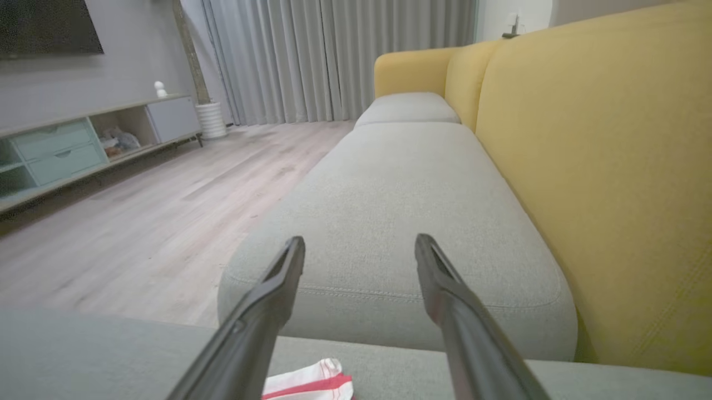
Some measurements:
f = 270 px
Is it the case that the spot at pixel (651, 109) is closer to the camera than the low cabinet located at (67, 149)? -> Yes
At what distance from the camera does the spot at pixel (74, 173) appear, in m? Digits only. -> 1.654
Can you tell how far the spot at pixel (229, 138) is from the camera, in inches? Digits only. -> 117.0
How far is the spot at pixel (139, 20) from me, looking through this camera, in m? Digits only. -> 2.334
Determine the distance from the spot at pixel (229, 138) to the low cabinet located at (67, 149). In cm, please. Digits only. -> 149.5
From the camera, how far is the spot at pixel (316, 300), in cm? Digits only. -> 40.1
